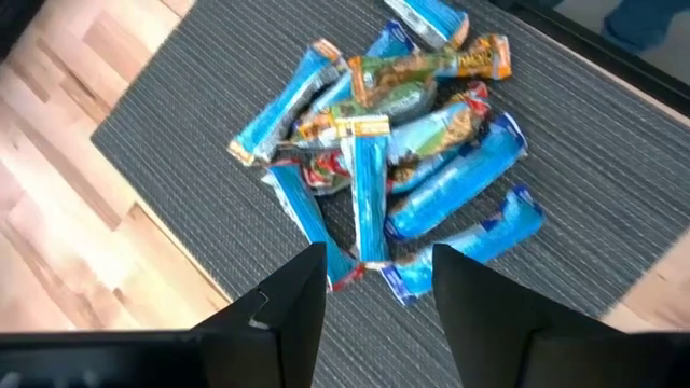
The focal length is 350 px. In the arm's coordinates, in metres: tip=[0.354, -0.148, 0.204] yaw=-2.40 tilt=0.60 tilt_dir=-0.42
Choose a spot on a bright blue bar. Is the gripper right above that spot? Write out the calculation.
Bright blue bar: pixel (367, 189)
Where the gripper would land: (423, 263)
Error right in the picture ≈ -0.035 m
Error up in the picture ≈ 0.054 m
Picture right, in the arm's axes = (cos(yaw), sin(yaw)) = (cos(-2.40), sin(-2.40)) = (-0.737, -0.675)
Picture up, in the arm's axes = (-sin(yaw), cos(yaw)) = (0.675, -0.737)
Move = error right · picture right + error up · picture up = -0.035 · (-0.737, -0.675) + 0.054 · (0.675, -0.737) = (0.062, -0.016) m
Target = tip + move = (0.354, -0.148) + (0.062, -0.016) = (0.416, -0.164) m
Distance to move = √(0.062² + (-0.016)²) = 0.064 m
Lined up (within 0.02 m)? 0.064 ≥ 0.02, so no
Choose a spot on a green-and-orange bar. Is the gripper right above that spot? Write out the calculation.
Green-and-orange bar: pixel (425, 69)
Where the gripper would land: (423, 263)
Error right in the picture ≈ 0.011 m
Error up in the picture ≈ 0.150 m
Picture right, in the arm's axes = (cos(yaw), sin(yaw)) = (cos(-2.40), sin(-2.40)) = (-0.737, -0.675)
Picture up, in the arm's axes = (-sin(yaw), cos(yaw)) = (0.675, -0.737)
Move = error right · picture right + error up · picture up = 0.011 · (-0.737, -0.675) + 0.150 · (0.675, -0.737) = (0.093, -0.118) m
Target = tip + move = (0.354, -0.148) + (0.093, -0.118) = (0.447, -0.266) m
Distance to move = √(0.093² + (-0.118)²) = 0.150 m
Lined up (within 0.02 m)? 0.150 ≥ 0.02, so no
